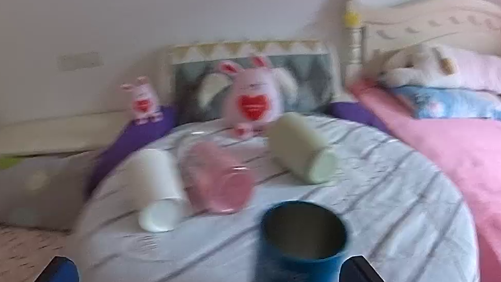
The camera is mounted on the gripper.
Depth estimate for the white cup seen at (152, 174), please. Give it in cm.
38.4 centimeters
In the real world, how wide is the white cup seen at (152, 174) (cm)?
6.4 centimeters
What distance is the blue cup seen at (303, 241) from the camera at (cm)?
22.7 centimeters
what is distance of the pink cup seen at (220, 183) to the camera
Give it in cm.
37.5 centimeters
